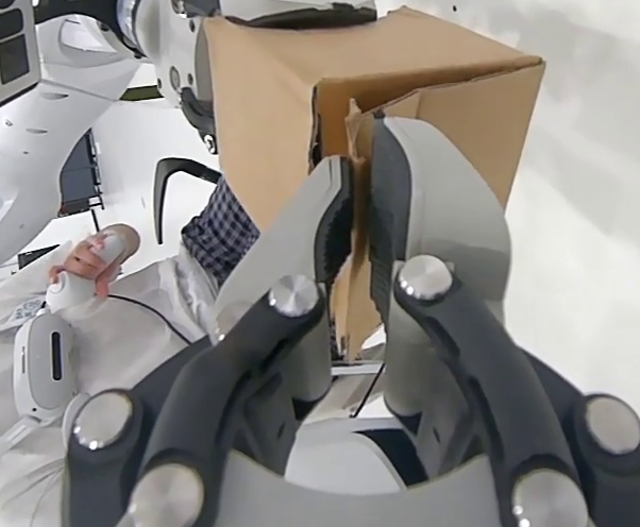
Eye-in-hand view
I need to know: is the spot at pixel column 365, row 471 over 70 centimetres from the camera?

nope

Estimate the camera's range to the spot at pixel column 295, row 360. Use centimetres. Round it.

8 centimetres

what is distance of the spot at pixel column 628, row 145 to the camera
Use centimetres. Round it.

20 centimetres

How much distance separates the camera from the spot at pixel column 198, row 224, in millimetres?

941 millimetres

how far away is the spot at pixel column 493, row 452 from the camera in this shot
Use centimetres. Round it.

7 centimetres

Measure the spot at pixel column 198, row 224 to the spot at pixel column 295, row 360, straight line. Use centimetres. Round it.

89 centimetres

